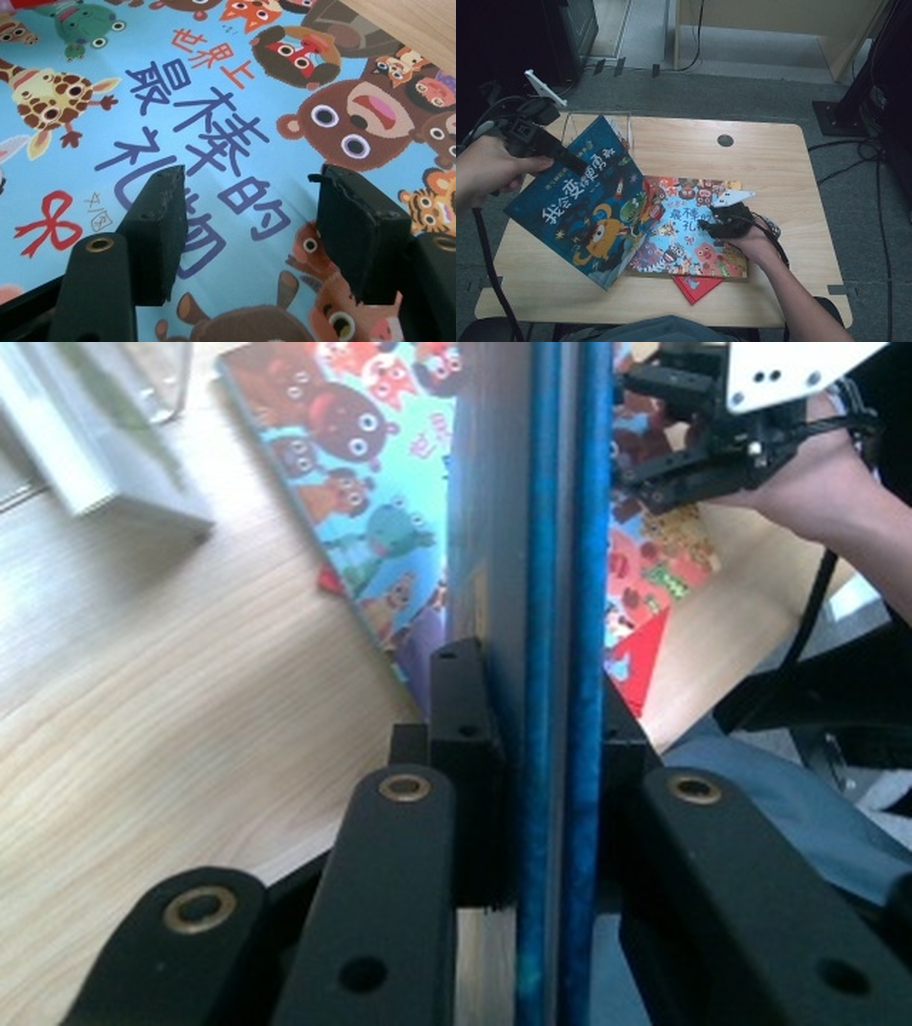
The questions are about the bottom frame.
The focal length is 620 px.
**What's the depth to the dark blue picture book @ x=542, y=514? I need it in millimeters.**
70

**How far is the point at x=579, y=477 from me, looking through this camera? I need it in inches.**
2.7

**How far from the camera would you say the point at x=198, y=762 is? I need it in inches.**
13.0

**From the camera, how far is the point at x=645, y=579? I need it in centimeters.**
43.7

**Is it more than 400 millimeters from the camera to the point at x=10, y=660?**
Nope

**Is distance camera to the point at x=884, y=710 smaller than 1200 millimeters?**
Yep

